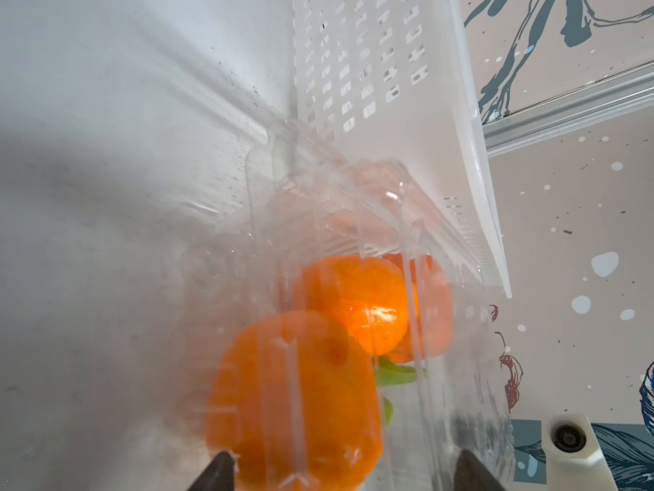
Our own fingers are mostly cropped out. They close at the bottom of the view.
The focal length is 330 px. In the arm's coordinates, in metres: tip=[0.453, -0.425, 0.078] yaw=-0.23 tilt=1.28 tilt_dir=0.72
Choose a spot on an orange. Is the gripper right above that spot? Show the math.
Orange: at (309, 453)
Spot straight below the gripper: (342, 465)
Error right in the image ≈ -0.012 m
Error up in the image ≈ 0.003 m
Image right, in the arm's axes = (cos(yaw), sin(yaw)) = (cos(-0.23), sin(-0.23)) = (0.974, -0.228)
Image up, in the arm's axes = (-sin(yaw), cos(yaw)) = (0.228, 0.974)
Move = error right × image right + error up × image up = -0.012 × (0.974, -0.228) + 0.003 × (0.228, 0.974) = (-0.011, 0.006) m
New position = tip + move = (0.453, -0.425) + (-0.011, 0.006) = (0.442, -0.419) m
Distance to move = √((-0.011)² + 0.006²) = 0.013 m
Lined up (within 0.02 m)? 0.013 < 0.02, so yes
